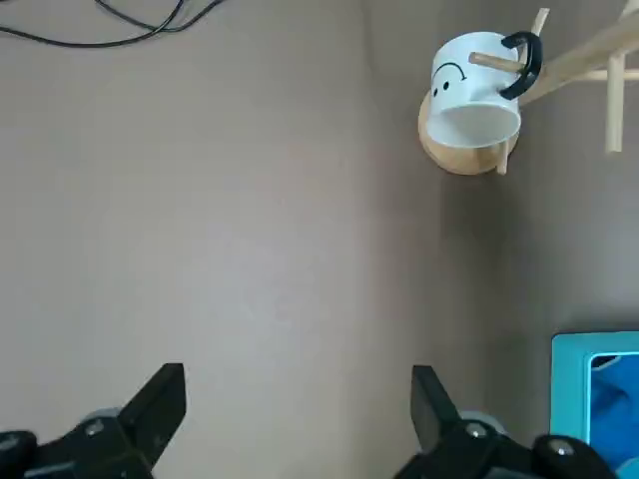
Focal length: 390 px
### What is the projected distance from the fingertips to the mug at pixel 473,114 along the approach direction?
~26 cm.

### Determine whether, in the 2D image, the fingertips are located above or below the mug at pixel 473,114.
Below.

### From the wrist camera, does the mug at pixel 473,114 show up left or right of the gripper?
Right.

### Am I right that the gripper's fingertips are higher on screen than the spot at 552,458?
Yes.

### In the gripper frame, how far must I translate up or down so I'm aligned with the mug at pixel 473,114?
15 cm up.

